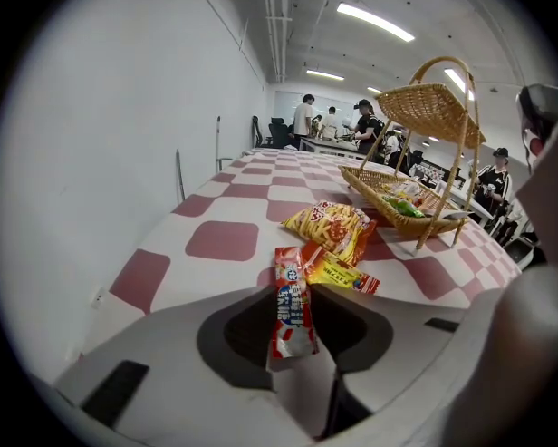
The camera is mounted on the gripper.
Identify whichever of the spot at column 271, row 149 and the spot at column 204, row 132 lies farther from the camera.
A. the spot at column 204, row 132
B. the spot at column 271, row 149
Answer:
A. the spot at column 204, row 132
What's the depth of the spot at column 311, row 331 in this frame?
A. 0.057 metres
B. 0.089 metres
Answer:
B. 0.089 metres
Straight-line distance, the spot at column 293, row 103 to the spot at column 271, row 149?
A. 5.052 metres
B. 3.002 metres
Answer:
A. 5.052 metres
